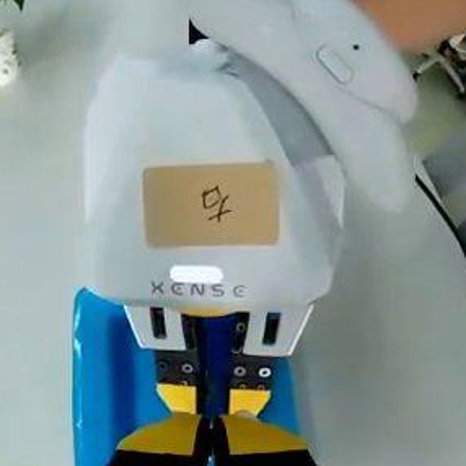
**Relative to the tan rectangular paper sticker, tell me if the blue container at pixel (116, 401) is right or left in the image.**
Left

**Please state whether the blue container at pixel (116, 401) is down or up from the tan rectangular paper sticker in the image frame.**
Down

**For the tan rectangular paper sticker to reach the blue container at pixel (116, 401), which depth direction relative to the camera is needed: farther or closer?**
Farther

